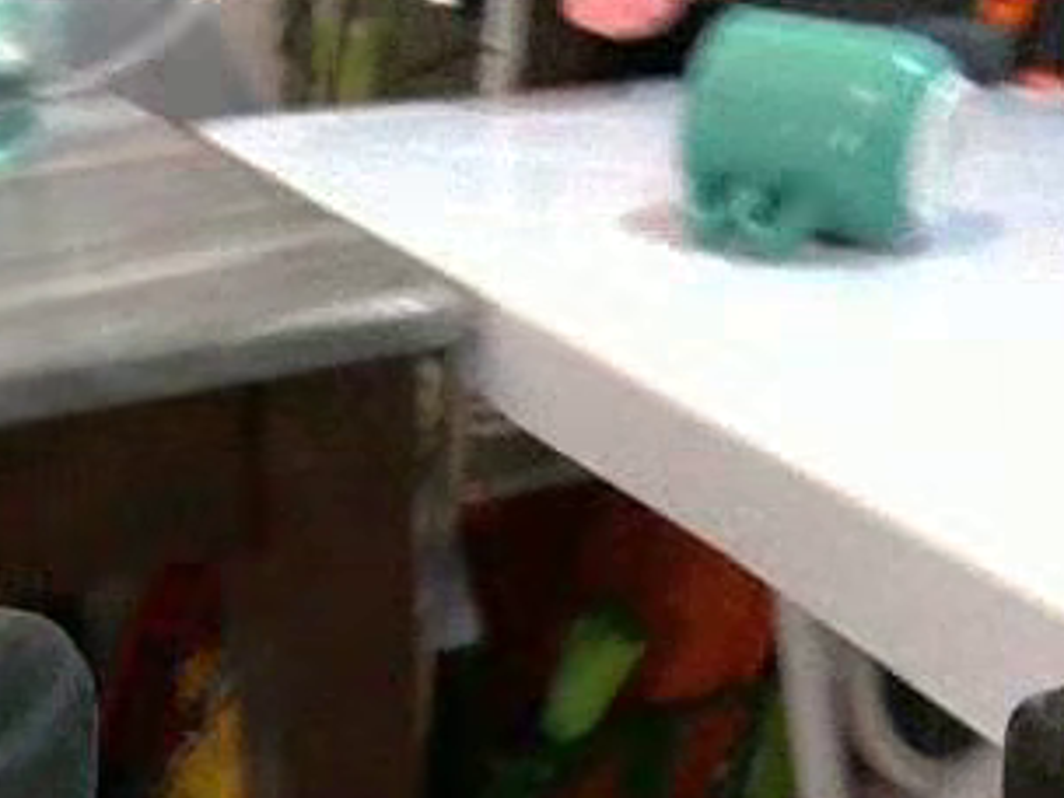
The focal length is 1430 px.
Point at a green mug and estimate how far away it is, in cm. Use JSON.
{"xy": [820, 120], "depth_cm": 53.2}
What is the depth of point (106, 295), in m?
0.491
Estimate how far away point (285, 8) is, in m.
1.060
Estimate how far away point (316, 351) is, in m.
0.477
